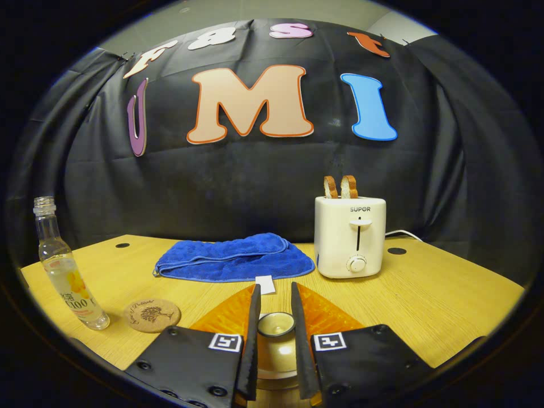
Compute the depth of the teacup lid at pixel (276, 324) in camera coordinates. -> It's 10.3 cm away.
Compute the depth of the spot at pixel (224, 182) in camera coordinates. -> It's 54.5 cm away.
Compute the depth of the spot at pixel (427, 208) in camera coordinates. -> It's 49.2 cm away.
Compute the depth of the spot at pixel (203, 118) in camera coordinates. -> It's 51.5 cm away.
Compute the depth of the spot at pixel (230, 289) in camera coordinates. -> It's 27.9 cm away.
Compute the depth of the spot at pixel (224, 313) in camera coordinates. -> It's 9.0 cm away.
